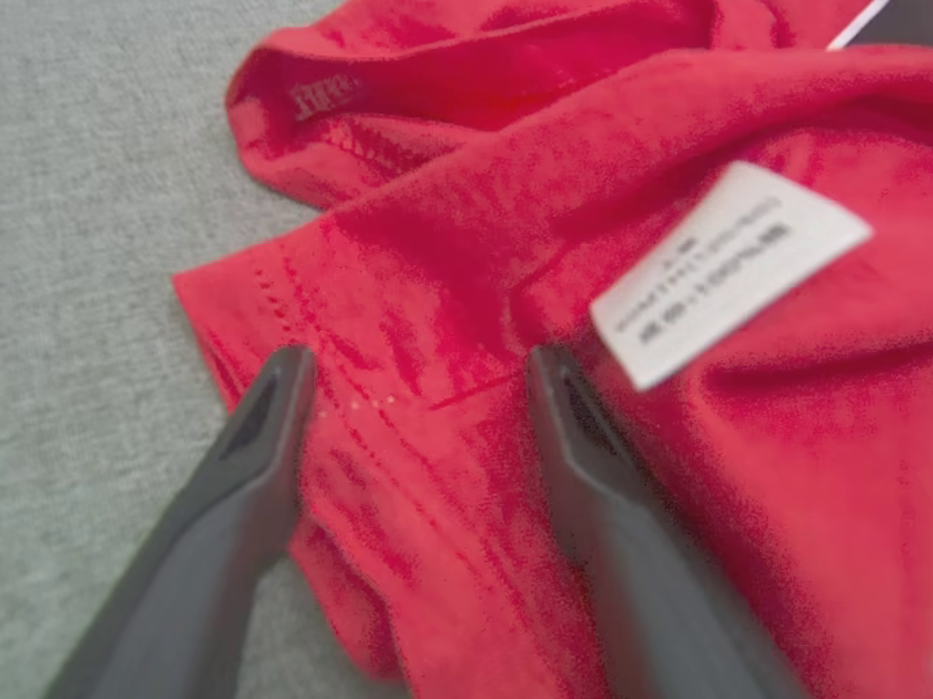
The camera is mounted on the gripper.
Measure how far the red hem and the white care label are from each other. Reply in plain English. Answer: That's roughly 5 centimeters.
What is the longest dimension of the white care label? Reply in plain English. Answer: That's around 3 centimeters.
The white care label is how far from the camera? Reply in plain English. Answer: Its depth is about 8 centimeters.
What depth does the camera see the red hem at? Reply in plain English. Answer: 9 centimeters, roughly.
